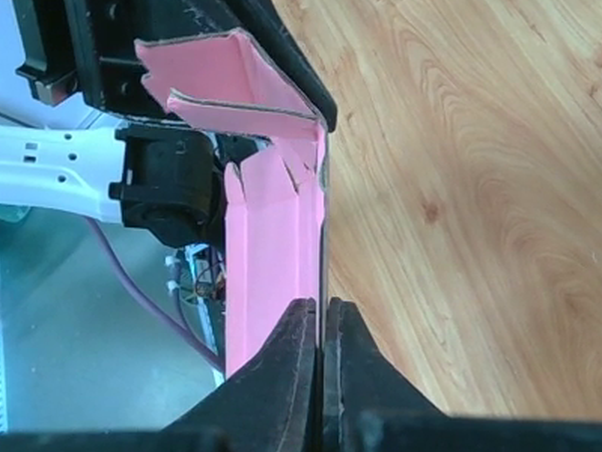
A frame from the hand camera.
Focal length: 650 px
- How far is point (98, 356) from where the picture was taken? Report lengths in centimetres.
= 70.5
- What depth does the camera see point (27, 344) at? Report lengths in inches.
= 31.6
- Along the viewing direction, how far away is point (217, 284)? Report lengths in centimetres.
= 61.3
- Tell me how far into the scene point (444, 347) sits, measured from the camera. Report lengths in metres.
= 0.456
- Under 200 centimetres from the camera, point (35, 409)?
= Yes
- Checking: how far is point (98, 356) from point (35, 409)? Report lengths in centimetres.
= 12.5
